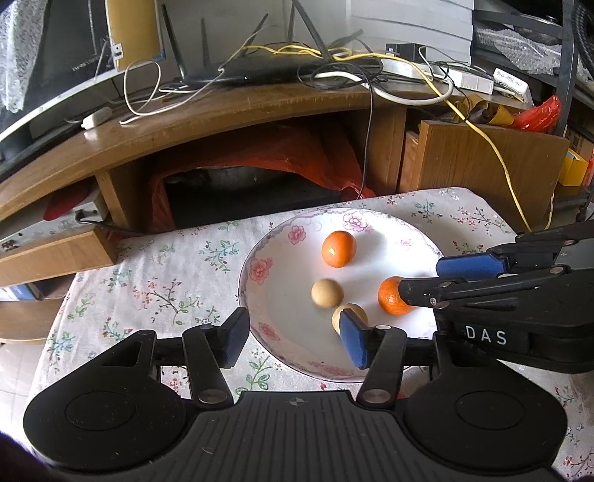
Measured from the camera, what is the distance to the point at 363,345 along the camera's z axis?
0.10m

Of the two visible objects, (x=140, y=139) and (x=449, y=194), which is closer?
(x=140, y=139)

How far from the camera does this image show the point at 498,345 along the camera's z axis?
3.18 inches

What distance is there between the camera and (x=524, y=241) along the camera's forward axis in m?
0.13

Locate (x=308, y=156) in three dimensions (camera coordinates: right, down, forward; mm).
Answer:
(17, -137, 390)

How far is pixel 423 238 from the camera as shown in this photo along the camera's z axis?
0.24m

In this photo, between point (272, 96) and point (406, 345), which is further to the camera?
point (272, 96)

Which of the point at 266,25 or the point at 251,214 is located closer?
the point at 251,214

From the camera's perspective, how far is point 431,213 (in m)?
0.32

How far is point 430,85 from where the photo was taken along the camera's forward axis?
311mm

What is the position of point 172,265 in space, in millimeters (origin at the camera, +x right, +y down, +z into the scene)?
(-140, 17, 292)

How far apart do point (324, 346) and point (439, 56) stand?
59.6 cm

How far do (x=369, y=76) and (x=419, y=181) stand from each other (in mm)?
158

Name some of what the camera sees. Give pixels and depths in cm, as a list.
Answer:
- cloth (167, 275): 28.1 cm

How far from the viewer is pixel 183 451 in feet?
0.13

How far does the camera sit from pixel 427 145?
0.31 metres

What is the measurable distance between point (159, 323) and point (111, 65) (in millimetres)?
433

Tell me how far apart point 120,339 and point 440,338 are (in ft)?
0.86
